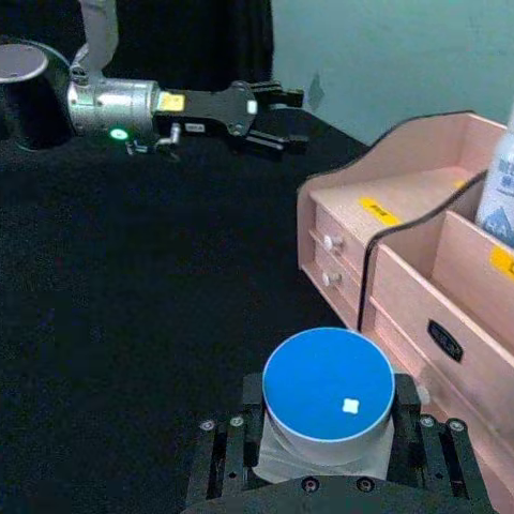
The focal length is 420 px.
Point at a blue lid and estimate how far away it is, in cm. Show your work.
Position in the image: (329, 380)
Edges: (263, 383), (393, 383)
Apparent span = 393 − 263 = 130 px
Real span ≈ 4.5 cm
Distance from the camera = focal length × real span / apparent span = 420 × 4.5 / 130 = 14.5 cm
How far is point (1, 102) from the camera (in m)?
0.372
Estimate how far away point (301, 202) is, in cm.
38.1
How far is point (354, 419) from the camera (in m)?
0.139
